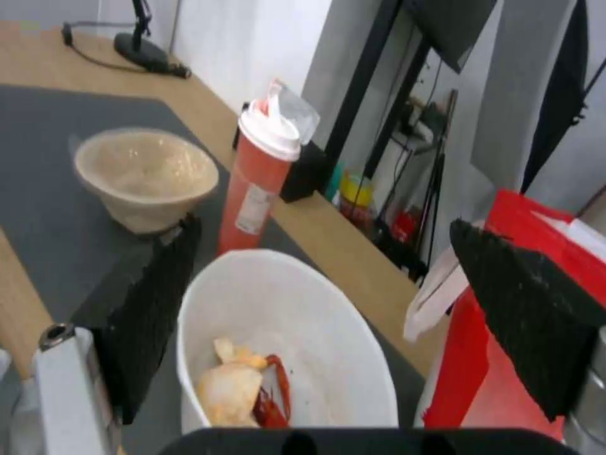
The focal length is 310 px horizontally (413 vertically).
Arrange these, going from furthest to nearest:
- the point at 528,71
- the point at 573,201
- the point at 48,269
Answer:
the point at 573,201 > the point at 528,71 > the point at 48,269

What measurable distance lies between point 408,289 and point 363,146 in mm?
689

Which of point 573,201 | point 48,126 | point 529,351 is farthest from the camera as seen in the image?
point 573,201

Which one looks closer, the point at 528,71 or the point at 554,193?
the point at 528,71

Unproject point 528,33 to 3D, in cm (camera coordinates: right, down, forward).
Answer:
(94.2, -59.9, 127.4)

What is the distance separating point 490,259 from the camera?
0.332ft

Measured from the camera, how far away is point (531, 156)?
1.331 meters

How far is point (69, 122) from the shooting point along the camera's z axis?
0.526 meters

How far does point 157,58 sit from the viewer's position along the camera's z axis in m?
0.881

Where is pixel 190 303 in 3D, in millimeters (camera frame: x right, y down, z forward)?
(-113, 59, 305)

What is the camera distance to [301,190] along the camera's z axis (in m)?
0.749

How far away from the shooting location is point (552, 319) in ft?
0.258

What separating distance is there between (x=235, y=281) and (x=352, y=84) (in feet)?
2.175

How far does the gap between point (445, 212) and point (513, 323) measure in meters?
2.561

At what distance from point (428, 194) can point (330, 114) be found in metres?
1.623

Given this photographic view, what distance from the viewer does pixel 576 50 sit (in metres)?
1.163

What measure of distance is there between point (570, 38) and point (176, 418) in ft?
5.037

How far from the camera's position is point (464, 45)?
46.45 inches

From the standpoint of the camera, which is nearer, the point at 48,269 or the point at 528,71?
the point at 48,269

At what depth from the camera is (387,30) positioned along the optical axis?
0.831 metres

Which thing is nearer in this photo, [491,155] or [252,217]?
[252,217]

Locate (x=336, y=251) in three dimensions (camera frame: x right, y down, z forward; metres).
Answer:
(0.073, 0.043, 0.675)

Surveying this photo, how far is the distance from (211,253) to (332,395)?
248 mm
